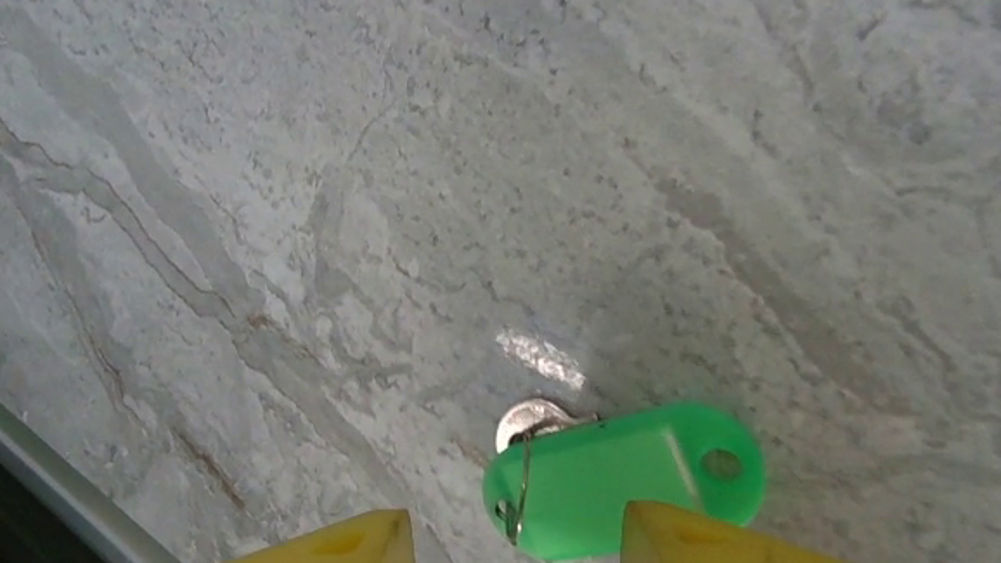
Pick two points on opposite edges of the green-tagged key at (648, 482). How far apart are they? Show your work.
Real span ≈ 4.7 cm
Edge pixels: (485, 477), (764, 487)
Apparent span = √((764 - 485)² + (487 - 477)²) = 279 px
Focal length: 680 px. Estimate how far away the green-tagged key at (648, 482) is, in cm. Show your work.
Depth = focal length × real span / apparent span = 680 × 4.7 / 279 = 11.5 cm
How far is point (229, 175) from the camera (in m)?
0.147
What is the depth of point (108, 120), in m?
0.164
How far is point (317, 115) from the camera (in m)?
0.133
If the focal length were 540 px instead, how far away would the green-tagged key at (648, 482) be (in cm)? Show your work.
Depth = focal length × real span / apparent span = 540 × 4.7 / 279 = 9.1 cm
